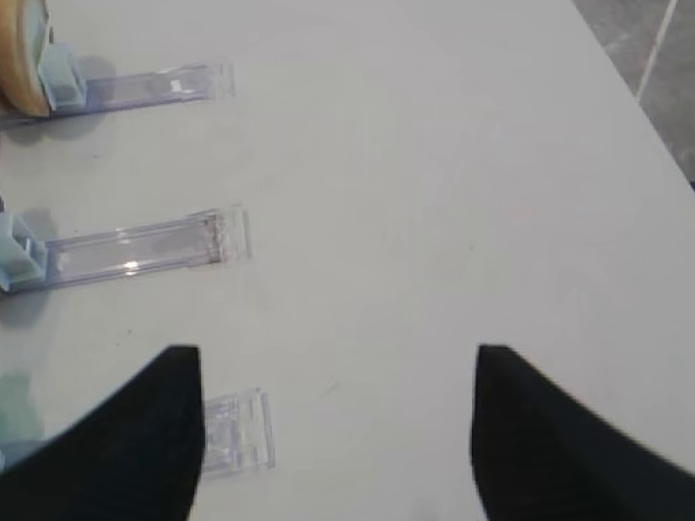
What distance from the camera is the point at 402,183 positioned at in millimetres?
424

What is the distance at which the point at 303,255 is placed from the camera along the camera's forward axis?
393 millimetres

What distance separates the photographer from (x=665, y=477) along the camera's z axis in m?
0.077

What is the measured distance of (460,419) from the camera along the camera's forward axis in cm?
33.0

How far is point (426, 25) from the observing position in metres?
0.522

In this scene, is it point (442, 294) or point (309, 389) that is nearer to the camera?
point (309, 389)

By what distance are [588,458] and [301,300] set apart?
29.9cm

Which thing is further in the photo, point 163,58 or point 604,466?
point 163,58

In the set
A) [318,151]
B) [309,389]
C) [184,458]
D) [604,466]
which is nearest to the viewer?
[604,466]

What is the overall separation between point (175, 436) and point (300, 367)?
0.813 feet

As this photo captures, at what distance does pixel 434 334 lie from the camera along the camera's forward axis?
0.358m

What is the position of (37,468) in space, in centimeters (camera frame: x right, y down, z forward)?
(-3.6, 2.4, 7.8)

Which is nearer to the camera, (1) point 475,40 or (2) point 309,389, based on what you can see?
(2) point 309,389

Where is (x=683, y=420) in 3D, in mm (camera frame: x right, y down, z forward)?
(161, 76, 325)

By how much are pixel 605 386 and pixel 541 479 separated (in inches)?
10.70

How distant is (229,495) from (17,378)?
0.133 meters

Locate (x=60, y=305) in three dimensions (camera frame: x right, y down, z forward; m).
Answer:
(-0.162, 0.025, 0.377)

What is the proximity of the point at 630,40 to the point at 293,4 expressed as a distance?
1.176 metres

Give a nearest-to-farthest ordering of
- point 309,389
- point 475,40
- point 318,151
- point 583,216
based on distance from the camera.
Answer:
point 309,389 → point 583,216 → point 318,151 → point 475,40

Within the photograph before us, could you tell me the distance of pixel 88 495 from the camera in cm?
7.2

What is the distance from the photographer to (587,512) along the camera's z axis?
7.3 cm

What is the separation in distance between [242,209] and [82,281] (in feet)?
0.335

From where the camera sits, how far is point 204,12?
544 millimetres
